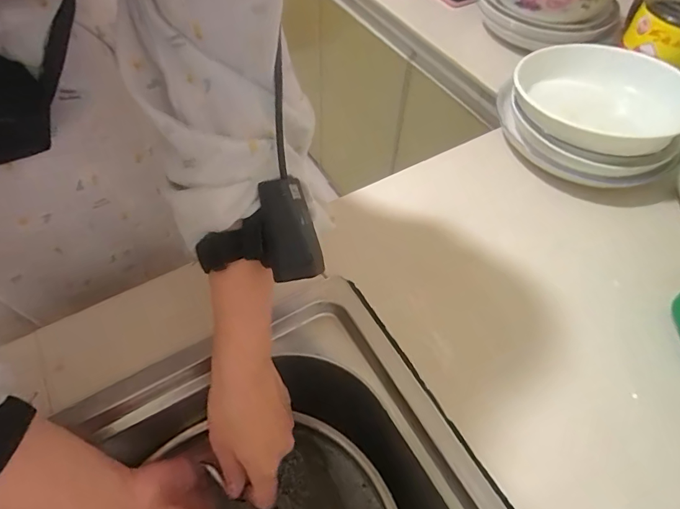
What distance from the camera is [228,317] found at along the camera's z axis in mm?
330

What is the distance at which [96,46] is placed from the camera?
0.333 metres

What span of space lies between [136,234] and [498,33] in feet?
2.026

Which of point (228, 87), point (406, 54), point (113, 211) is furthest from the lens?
point (406, 54)

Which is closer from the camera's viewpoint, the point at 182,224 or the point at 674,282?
the point at 182,224

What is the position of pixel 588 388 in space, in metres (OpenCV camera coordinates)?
(0.228, 0.122, 0.416)

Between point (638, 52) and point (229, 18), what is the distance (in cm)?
56.2

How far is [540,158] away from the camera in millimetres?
538

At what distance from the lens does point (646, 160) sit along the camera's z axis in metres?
0.468

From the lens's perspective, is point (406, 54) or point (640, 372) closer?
point (640, 372)

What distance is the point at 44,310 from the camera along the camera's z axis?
17.71 inches

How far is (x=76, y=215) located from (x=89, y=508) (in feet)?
0.769

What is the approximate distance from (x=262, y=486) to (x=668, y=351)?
383 millimetres

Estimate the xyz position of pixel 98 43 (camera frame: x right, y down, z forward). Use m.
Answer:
(-0.187, -0.164, 0.334)

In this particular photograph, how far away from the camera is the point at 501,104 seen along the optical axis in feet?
1.872

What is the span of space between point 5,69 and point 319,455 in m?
0.425

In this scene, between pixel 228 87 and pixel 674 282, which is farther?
pixel 674 282

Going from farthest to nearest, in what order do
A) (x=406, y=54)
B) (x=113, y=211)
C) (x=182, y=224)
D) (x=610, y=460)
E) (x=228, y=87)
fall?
(x=406, y=54) → (x=113, y=211) → (x=610, y=460) → (x=182, y=224) → (x=228, y=87)

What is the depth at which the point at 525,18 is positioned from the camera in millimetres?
639

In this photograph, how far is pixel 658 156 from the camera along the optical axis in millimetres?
469

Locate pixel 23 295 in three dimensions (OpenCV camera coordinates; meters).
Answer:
(-0.302, 0.038, 0.424)

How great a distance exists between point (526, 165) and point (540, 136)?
43mm

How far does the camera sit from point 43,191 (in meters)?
0.360
